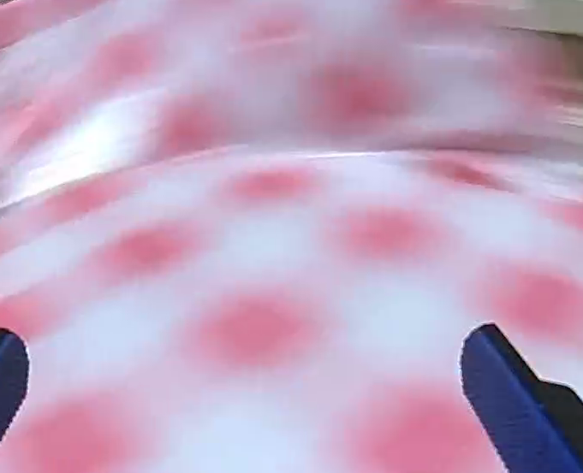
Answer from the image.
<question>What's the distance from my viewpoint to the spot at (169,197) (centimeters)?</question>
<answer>39.8 centimetres</answer>
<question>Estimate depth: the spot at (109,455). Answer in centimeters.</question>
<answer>20.8 centimetres</answer>
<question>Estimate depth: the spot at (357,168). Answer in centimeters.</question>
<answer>40.9 centimetres</answer>
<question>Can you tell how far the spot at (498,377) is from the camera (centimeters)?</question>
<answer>10.1 centimetres</answer>
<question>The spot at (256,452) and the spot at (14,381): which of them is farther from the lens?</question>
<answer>The spot at (256,452)</answer>
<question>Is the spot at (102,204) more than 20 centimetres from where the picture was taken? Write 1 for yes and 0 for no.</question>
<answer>1</answer>
